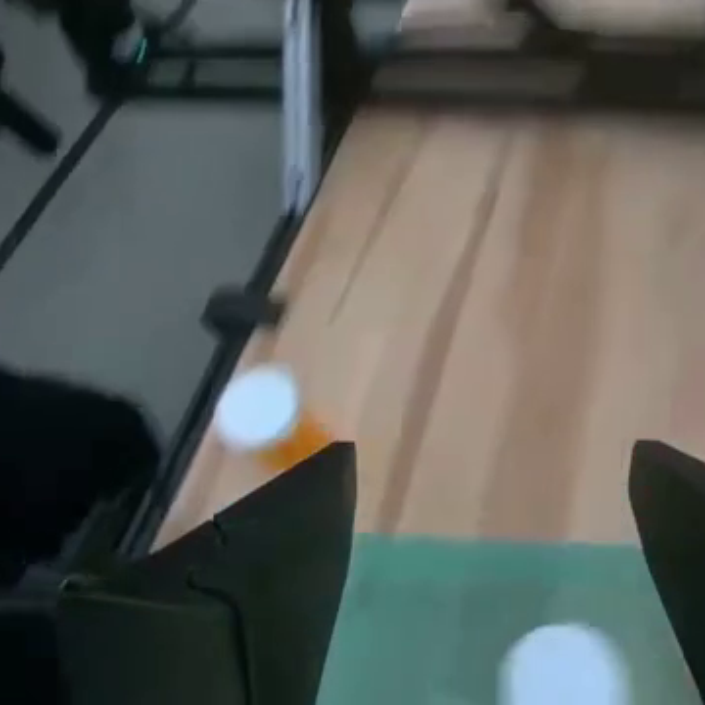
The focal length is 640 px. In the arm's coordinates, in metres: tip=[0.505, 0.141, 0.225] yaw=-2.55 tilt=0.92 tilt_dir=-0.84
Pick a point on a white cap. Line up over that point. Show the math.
White cap: at (257, 408)
Where the gripper would land: (538, 623)
Error right in the image ≈ -0.136 m
Error up in the image ≈ 0.107 m
Image right, in the arm's axes = (cos(yaw), sin(yaw)) = (cos(-2.55), sin(-2.55)) = (-0.830, -0.558)
Image up, in the arm's axes = (-sin(yaw), cos(yaw)) = (0.558, -0.830)
Move = error right * image right + error up * image up = -0.136 * (-0.830, -0.558) + 0.107 * (0.558, -0.830) = (0.173, -0.013) m
Target = tip + move = (0.505, 0.141) + (0.173, -0.013) = (0.678, 0.128) m
Length of the move = sqrt(0.173^2 + (-0.013)^2) = 0.173 m
Already lined up (within 0.02 m)? 0.173 >= 0.02, so no
